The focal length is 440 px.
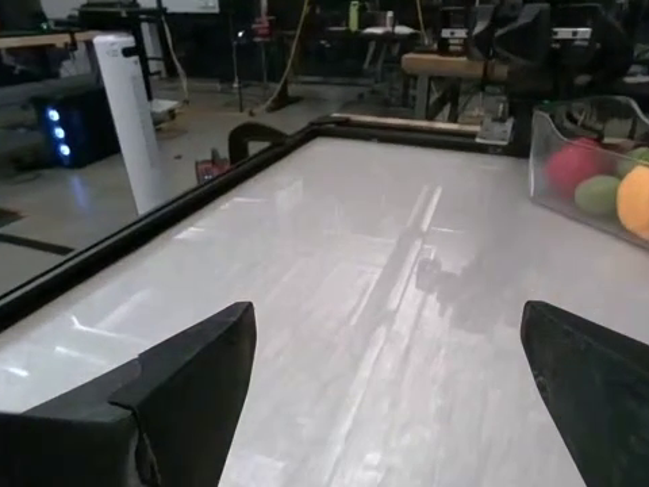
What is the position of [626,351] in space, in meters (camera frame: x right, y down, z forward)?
(0.053, 0.019, 0.073)

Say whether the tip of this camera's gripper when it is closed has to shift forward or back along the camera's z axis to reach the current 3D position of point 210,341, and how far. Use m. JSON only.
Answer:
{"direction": "back", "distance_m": 0.026}

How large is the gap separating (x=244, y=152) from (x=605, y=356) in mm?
704

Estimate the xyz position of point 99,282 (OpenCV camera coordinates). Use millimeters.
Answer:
(-204, 35, 407)

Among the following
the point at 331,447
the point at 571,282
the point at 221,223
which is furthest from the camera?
the point at 221,223

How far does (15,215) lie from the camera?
8.778 feet

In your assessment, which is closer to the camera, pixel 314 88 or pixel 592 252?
pixel 592 252

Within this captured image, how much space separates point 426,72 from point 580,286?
1797 mm

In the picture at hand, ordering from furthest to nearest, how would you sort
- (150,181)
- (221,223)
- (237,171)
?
(150,181) → (237,171) → (221,223)

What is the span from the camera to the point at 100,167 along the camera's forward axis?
11.112 feet

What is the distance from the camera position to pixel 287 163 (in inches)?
26.94

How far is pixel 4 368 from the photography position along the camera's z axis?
1.031ft

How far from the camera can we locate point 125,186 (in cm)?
304.8

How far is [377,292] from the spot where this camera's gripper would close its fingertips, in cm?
27.4

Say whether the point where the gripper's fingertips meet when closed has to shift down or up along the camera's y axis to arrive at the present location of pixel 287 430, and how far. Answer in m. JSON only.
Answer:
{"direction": "down", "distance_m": 0.092}

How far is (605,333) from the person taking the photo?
0.08m

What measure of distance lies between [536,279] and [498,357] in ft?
0.39

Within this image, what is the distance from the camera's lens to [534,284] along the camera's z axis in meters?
0.38

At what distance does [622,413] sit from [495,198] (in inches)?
20.36

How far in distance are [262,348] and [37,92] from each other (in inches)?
146.70

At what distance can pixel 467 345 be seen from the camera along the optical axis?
318 mm

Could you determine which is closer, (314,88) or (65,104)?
(65,104)

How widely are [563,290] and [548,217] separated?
0.508ft

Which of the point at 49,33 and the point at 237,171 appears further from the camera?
the point at 49,33

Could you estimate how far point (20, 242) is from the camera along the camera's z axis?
2.38 m

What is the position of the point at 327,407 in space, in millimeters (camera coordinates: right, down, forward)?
(2, 103, 274)

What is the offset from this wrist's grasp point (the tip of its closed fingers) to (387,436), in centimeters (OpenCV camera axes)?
(2.1, 9.3, 14.5)
